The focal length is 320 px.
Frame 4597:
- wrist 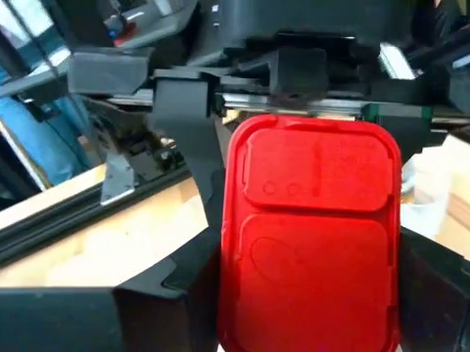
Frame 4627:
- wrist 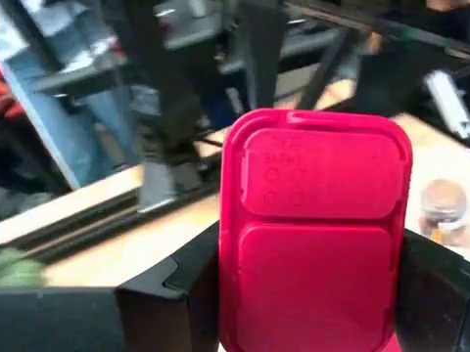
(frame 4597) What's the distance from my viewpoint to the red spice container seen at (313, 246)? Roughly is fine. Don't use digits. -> eight centimetres
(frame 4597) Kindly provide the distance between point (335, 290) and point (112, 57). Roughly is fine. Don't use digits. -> twelve centimetres
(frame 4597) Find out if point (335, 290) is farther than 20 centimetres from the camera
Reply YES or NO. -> NO
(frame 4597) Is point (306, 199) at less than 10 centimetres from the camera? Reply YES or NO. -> YES
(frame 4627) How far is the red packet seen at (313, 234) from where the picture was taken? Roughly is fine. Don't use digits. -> seven centimetres
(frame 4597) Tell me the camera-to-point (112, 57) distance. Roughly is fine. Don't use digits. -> thirteen centimetres
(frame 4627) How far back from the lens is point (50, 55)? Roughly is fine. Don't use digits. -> seventy-six centimetres
